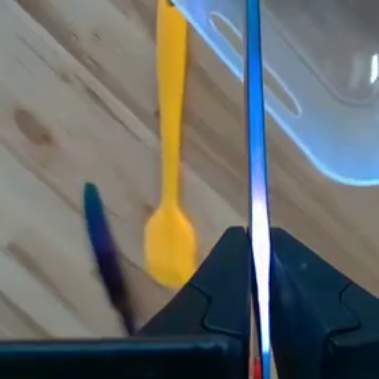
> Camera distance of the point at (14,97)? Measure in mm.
~308 millimetres
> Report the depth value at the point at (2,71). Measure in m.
~0.301 metres
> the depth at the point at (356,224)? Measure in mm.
~270 millimetres
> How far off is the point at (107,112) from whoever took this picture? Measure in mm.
~290 millimetres
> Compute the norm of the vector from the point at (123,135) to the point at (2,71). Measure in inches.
~3.7 inches
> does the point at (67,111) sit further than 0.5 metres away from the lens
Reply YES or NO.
NO
